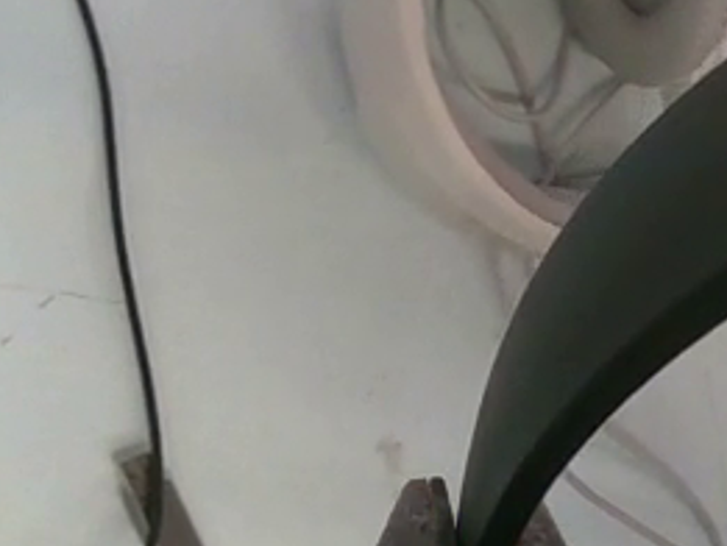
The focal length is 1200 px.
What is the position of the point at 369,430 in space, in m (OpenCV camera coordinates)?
(0.003, 0.061, 0.462)

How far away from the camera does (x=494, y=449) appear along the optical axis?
0.10 metres

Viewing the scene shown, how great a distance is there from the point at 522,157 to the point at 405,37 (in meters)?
0.11

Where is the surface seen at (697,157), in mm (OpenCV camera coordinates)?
(26, -9, 91)

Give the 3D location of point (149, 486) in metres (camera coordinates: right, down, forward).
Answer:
(-0.073, 0.074, 0.418)

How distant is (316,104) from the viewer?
1.601 feet

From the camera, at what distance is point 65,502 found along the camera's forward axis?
16.16 inches

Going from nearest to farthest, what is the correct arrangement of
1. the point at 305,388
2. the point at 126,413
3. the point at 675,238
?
the point at 675,238 → the point at 126,413 → the point at 305,388

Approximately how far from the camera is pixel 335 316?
468mm

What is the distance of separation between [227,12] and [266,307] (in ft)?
0.38

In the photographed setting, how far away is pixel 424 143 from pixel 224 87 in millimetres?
85

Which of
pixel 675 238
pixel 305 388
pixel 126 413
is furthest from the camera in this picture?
pixel 305 388

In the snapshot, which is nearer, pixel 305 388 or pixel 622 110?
pixel 305 388

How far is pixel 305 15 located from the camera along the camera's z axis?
1.626ft

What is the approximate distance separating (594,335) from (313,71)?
1.342 feet

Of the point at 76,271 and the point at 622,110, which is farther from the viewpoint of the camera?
the point at 622,110

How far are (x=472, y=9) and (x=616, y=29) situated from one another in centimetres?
6.4

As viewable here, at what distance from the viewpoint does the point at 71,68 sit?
44.9 cm

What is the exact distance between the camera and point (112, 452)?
421 mm

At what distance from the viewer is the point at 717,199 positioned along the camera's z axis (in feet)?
0.28

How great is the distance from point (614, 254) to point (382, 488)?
37.3cm

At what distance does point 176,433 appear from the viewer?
431 millimetres

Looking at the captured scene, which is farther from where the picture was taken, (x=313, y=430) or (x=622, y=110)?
(x=622, y=110)
